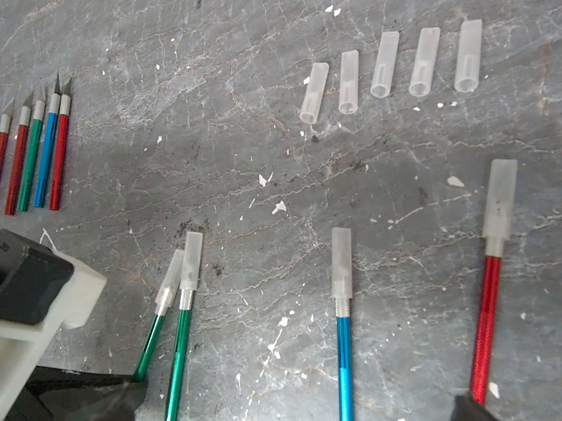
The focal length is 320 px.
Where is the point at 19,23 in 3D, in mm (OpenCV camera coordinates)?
(-323, -215, 425)

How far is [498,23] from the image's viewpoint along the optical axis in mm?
191

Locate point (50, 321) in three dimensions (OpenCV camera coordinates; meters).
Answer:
(-0.108, 0.049, 0.153)

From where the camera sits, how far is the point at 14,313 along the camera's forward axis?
14.5cm

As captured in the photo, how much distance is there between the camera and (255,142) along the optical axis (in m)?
0.244

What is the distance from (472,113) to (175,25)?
263 mm

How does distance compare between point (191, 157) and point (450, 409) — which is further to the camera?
point (191, 157)

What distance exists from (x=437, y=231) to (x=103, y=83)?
13.01 inches

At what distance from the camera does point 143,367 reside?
23.8cm

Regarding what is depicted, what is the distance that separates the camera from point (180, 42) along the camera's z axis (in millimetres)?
299

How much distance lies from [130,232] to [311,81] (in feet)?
0.610

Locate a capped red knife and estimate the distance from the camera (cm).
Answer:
(486, 317), 15.8 cm

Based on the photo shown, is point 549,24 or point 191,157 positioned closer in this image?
point 549,24

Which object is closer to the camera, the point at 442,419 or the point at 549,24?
the point at 442,419

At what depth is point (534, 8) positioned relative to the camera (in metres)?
0.185

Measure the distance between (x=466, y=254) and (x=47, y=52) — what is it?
46.6cm

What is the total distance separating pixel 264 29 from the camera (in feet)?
0.863

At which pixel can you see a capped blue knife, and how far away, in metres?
(344, 361), 0.180 metres

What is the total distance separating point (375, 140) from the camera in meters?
0.207
